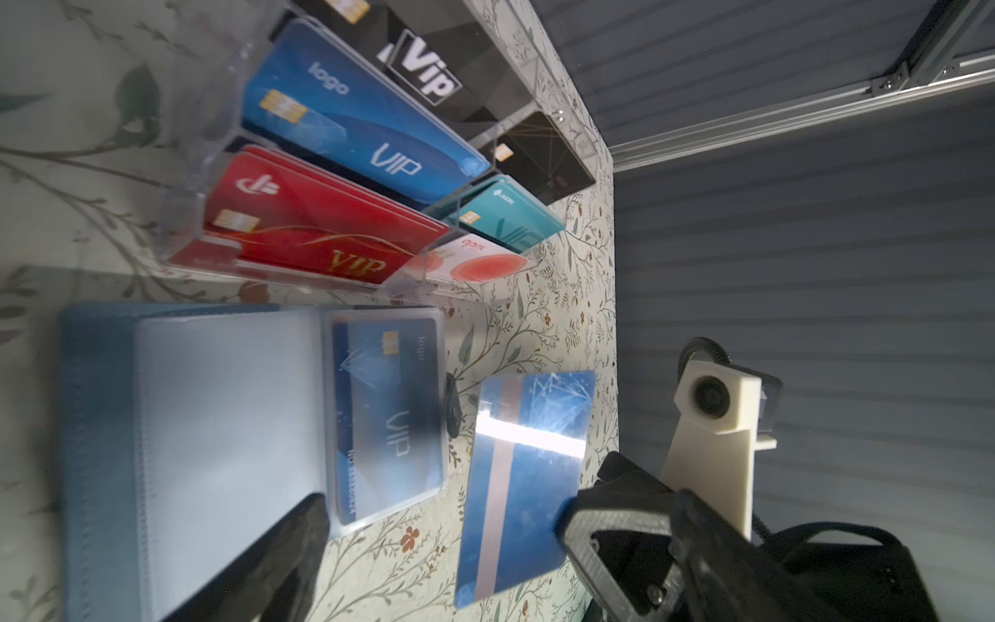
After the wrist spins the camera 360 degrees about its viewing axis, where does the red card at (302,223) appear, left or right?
Left.

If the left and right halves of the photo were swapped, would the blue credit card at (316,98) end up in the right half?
Yes.

